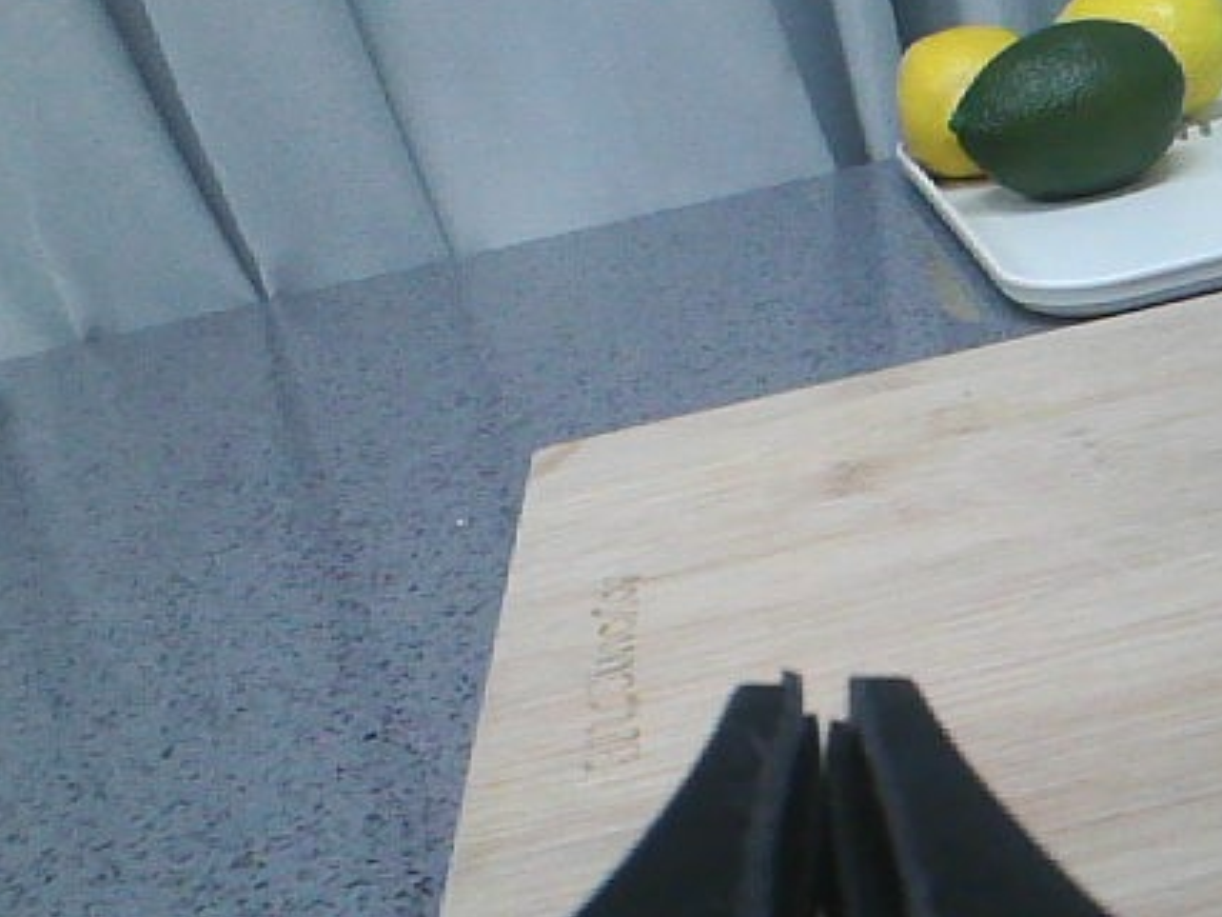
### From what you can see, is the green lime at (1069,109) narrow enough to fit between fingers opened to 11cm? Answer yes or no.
yes

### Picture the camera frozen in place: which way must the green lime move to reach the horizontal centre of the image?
left

